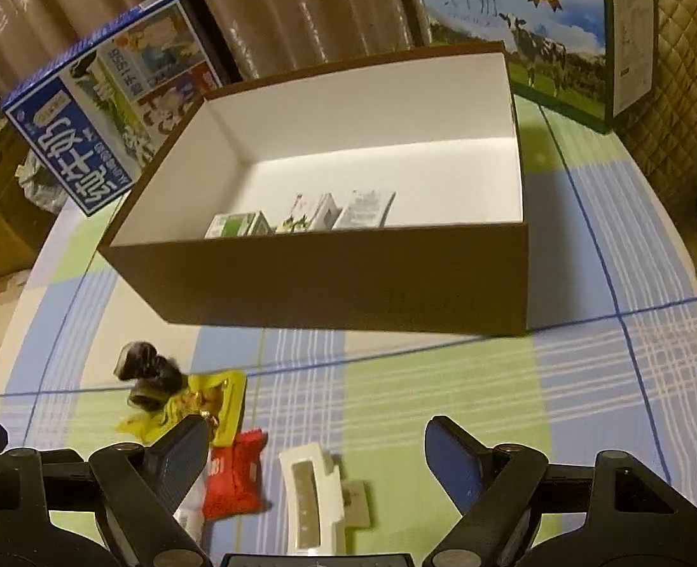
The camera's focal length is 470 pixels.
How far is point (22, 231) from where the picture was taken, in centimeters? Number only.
109.7
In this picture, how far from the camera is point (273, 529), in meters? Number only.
0.300
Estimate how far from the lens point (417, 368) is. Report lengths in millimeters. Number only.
352
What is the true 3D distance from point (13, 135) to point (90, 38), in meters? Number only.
0.891
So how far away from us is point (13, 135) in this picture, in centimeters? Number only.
111.6
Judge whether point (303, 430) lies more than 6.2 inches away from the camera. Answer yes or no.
yes
